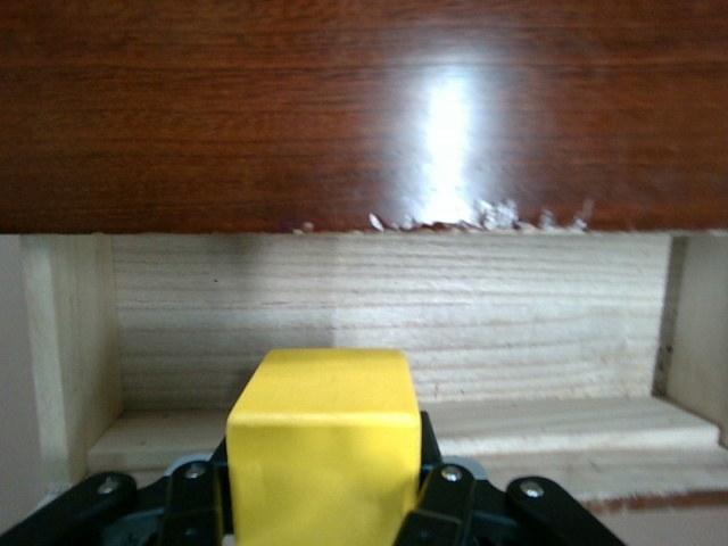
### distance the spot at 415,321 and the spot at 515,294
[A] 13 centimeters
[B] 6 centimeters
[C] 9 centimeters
[B]

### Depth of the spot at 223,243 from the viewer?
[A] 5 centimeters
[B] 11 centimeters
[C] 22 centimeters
[C]

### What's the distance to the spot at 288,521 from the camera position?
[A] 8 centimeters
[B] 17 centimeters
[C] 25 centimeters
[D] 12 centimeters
[D]

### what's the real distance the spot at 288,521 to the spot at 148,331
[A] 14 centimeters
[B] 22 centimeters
[A]

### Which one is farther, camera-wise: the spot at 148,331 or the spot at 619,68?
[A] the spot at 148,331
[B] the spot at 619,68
[A]

